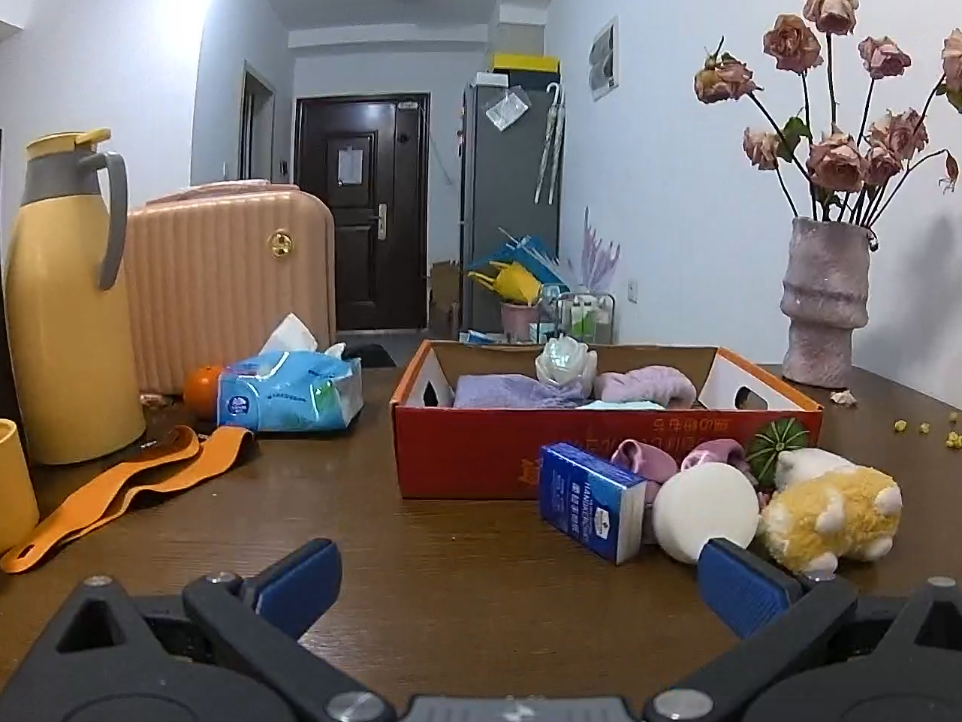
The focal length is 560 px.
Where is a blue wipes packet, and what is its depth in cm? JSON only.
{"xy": [275, 390], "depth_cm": 48.3}
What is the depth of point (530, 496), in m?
0.40
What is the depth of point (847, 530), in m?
0.29
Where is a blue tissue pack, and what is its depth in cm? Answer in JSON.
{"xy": [589, 499], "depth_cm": 32.4}
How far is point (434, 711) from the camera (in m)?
0.06
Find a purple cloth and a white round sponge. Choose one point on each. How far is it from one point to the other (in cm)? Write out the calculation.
Purple cloth: at (476, 390), depth: about 53.9 cm
White round sponge: at (705, 502), depth: about 30.5 cm
Gap across the image: about 16.3 cm
Depth gap = 53.9 - 30.5 = 23.4 cm
Total distance = sqrt(gap across the image^2 + depth gap^2) = sqrt(16.3^2 + 23.4^2) = 28.5 cm
